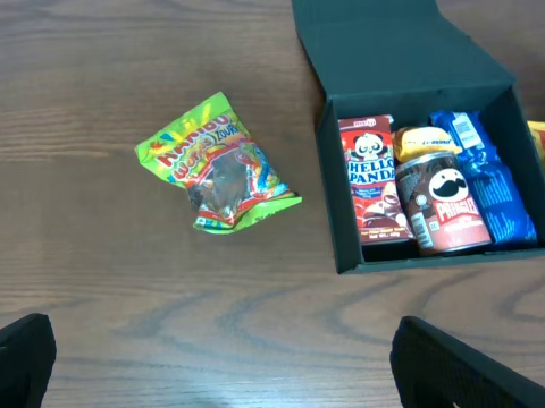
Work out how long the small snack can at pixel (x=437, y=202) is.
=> The true length of the small snack can at pixel (x=437, y=202), not its pixel size, is 10.1cm.
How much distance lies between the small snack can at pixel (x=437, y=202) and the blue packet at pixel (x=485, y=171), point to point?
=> The segment joining the small snack can at pixel (x=437, y=202) and the blue packet at pixel (x=485, y=171) has a length of 7.7cm.
